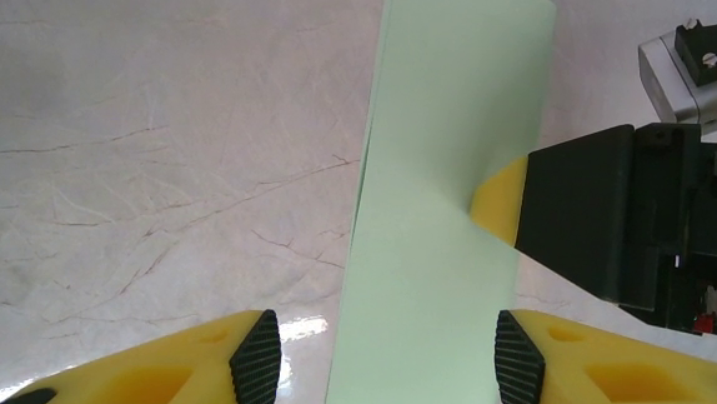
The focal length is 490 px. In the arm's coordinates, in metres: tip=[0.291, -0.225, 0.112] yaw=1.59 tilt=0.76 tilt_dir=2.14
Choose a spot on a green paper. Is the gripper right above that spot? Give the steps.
Green paper: at (460, 81)
Going straight down, the gripper lands at: (209, 236)
Error right in the image ≈ 0.118 m
Error up in the image ≈ 0.055 m
Image right, in the arm's axes = (cos(yaw), sin(yaw)) = (cos(1.59), sin(1.59)) = (-0.019, 1.000)
Image up, in the arm's axes = (-sin(yaw), cos(yaw)) = (-1.000, -0.019)
Move = error right × image right + error up × image up = 0.118 × (-0.019, 1.000) + 0.055 × (-1.000, -0.019) = (-0.057, 0.117) m
New position = tip + move = (0.291, -0.225) + (-0.057, 0.117) = (0.234, -0.108) m
Distance to move = √((-0.057)² + 0.117²) = 0.130 m
Lined up (within 0.02 m)? 0.130 ≥ 0.02, so no
